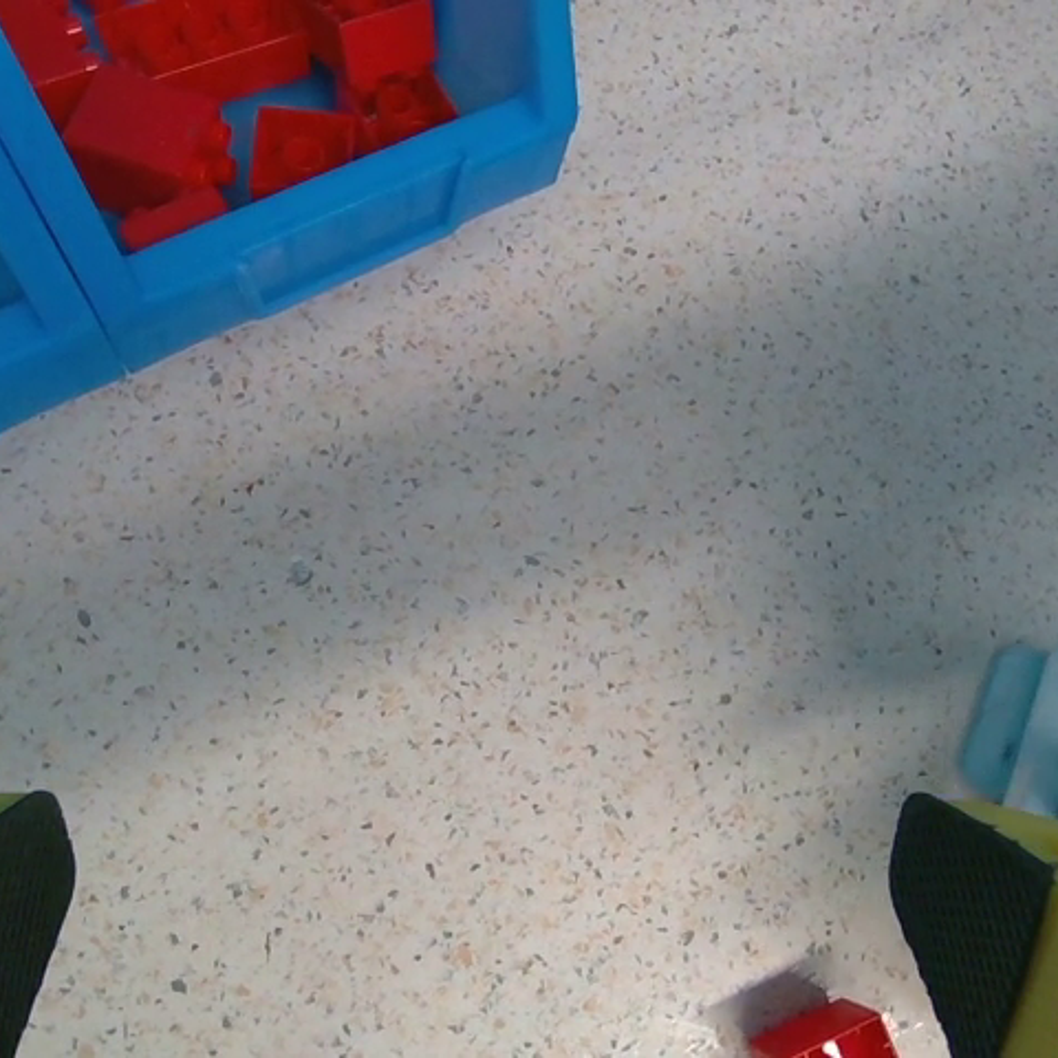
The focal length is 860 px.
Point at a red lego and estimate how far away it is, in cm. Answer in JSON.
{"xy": [148, 142], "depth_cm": 26.1}
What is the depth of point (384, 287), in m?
0.30
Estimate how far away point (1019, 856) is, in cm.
7.3
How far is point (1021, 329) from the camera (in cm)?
32.4
